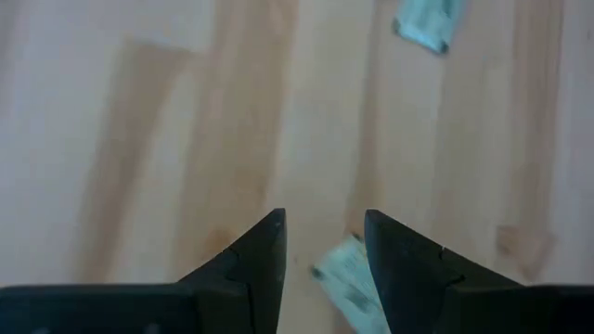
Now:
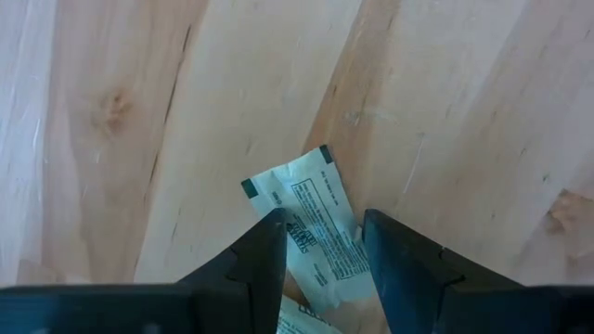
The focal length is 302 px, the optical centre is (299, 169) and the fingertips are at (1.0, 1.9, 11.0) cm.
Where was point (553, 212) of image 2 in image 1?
[499, 240]
